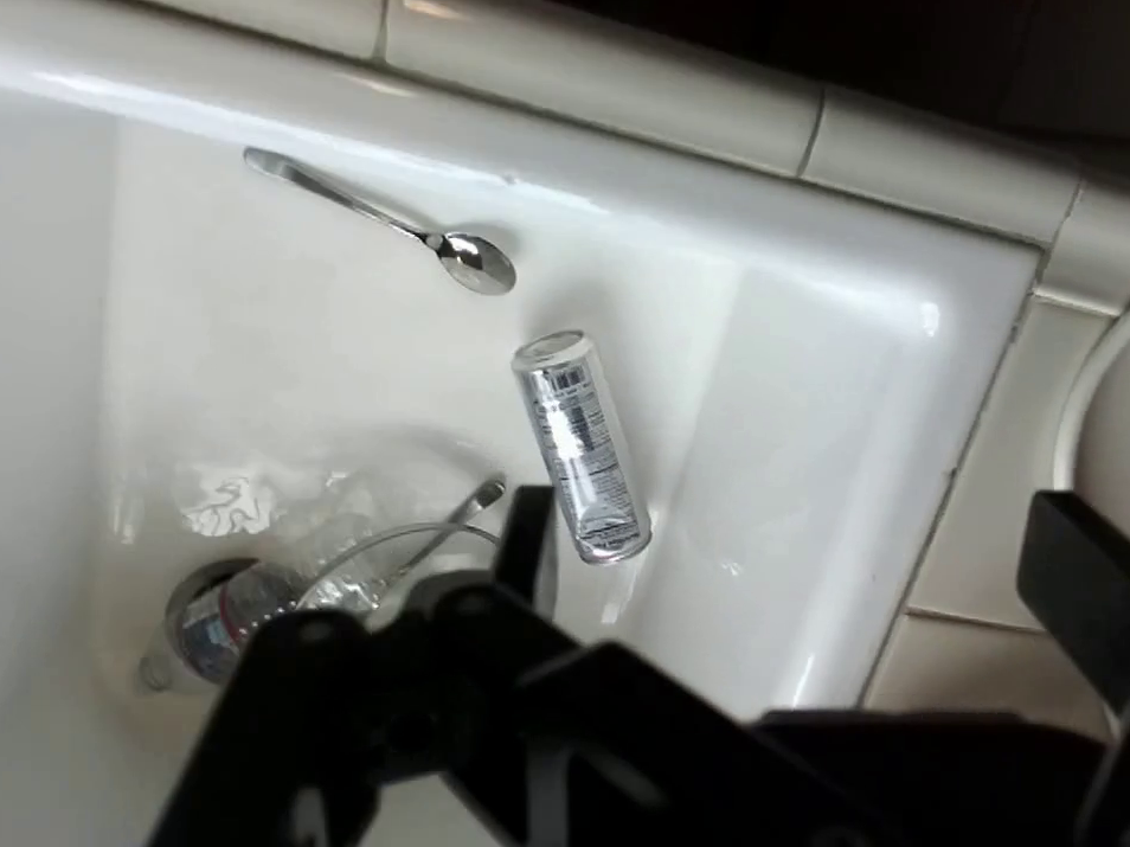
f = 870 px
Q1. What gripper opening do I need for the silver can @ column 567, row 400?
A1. 0.050 m

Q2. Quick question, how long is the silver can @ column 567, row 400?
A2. 0.150 m

